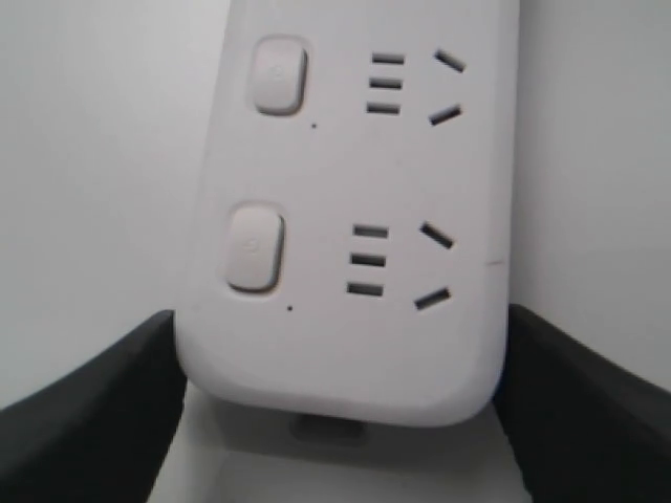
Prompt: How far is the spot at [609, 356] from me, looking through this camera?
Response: 13.2 centimetres

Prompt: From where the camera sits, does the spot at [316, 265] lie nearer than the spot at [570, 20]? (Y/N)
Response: Y

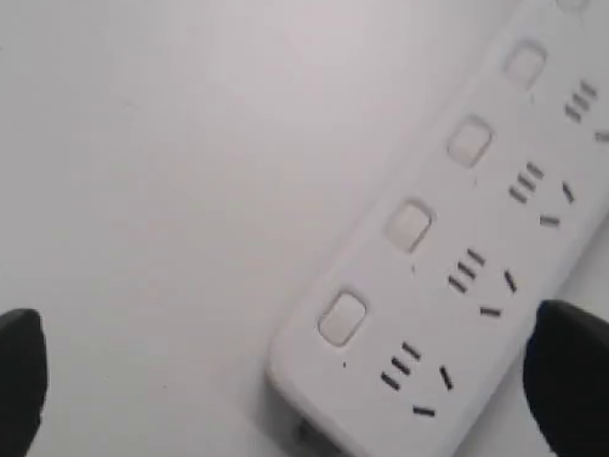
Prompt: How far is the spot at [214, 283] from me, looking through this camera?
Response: 23.8 centimetres

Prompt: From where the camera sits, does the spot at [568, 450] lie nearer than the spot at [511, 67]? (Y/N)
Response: Y

